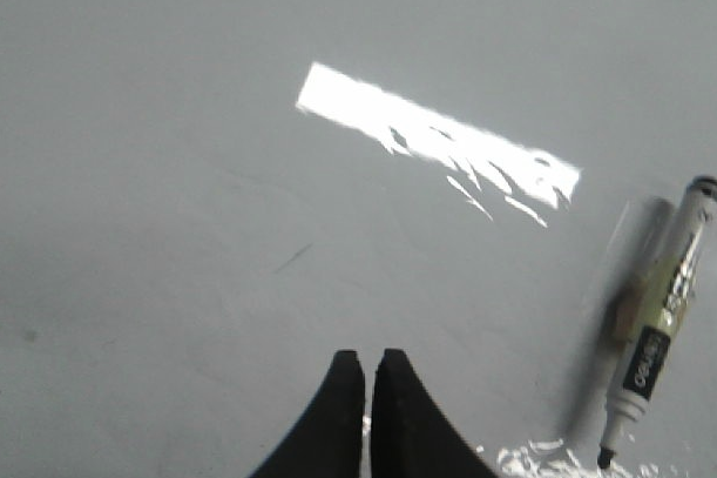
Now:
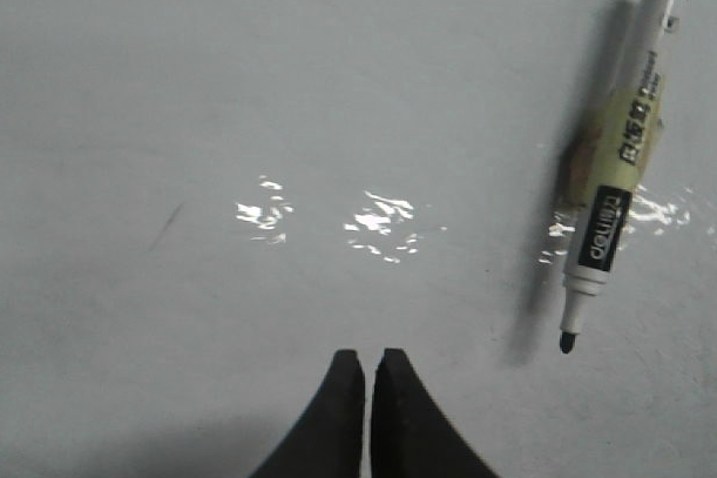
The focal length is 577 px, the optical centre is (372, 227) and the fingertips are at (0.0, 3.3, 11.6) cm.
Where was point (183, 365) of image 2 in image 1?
[269, 380]
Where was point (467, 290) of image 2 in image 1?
[517, 396]
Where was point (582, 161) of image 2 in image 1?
[628, 307]
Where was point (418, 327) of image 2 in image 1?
[470, 415]
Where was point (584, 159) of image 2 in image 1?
[631, 305]
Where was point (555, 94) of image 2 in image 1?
[610, 253]
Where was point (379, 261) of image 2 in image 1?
[449, 342]
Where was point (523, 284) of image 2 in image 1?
[565, 406]
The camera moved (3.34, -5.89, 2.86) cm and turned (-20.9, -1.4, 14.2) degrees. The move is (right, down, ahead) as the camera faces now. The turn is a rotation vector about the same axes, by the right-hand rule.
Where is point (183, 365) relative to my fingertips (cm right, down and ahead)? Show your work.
Same point in image 1: (269, 380)
Lens distortion: small
Without the rotation = (269, 380) rotated by (20.9, 1.4, -14.2) degrees = (300, 186)
Disparity in y = 186 − 365 = -179 px
Pixels from centre = 186 − 227 = -41 px
Depth = (focal length × move down − pixels from centre × move ahead) / disparity = (577 × (-5.89) − (-41) × 2.86) / (-179) = (-3398.53 − (-117.26)) / (-179) = -3281.27 / (-179) = 18.3 cm
Right of the camera = (x − centre x) × depth / focal length = (183 − 372) × 18.3 / 577 = -6.0 cm
Down from the camera = (y − centre y) × depth / focal length = (365 − 227) × 18.3 / 577 = 4.4 cm
From the fingertips = (right, down, depth) − fingertips = (-6.0, 4.4, 18.3) − (0.0, 3.3, 11.6) = (-6.0, 1.1, 6.7) cm
If I closed now, would that point be between the fingertips? no
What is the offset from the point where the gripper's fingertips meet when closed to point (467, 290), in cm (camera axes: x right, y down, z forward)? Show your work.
Same point in image 1: (517, 396)
Lens distortion: small
Without the rotation = (517, 396) rotated by (20.9, 1.4, -14.2) degrees = (539, 142)
Disparity in y = 142 − 290 = -148 px
Pixels from centre = 142 − 227 = -85 px
Depth = (focal length × move down − pixels from centre × move ahead) / disparity = (577 × (-5.89) − (-85) × 2.86) / (-148) = (-3398.53 − (-243.1)) / (-148) = -3155.43 / (-148) = 21.3 cm
Right of the camera = (x − centre x) × depth / focal length = (467 − 372) × 21.3 / 577 = 3.5 cm
Down from the camera = (y − centre y) × depth / focal length = (290 − 227) × 21.3 / 577 = 2.3 cm
From the fingertips = (right, down, depth) − fingertips = (3.5, 2.3, 21.3) − (0.0, 3.3, 11.6) = (3.5, -1.0, 9.7) cm
If I closed now, would that point be between the fingertips? no
